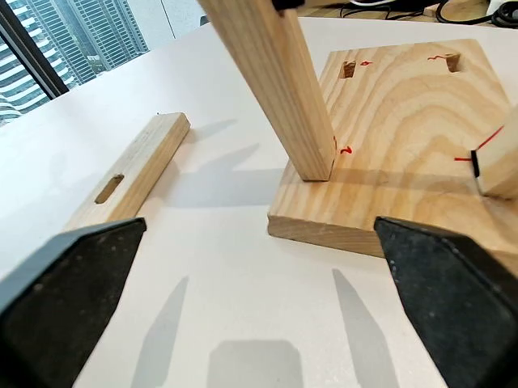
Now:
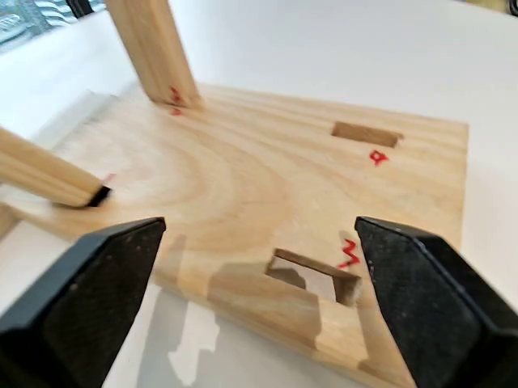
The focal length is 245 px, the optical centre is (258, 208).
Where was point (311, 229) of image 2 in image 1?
[379, 144]
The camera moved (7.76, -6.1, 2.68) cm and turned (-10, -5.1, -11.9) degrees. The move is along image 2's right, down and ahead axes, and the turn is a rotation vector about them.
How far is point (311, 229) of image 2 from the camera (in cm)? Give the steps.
In image 1: (379, 144)
Lens distortion: small
With the camera's turn undone = (379, 144) rotated by (10, 5.1, 11.9) degrees = (432, 124)
Disparity in x = 432 - 311 = 121 px
Pixels from centre = 432 - 258 = 174 px
Depth = (focal length * move right - pixels from centre * move ahead) / disparity = (245 * 7.76 - 174 * 2.68) / 121 = (1901.2 - 466.32) / 121 = 1434.88 / 121 = 11.9 cm
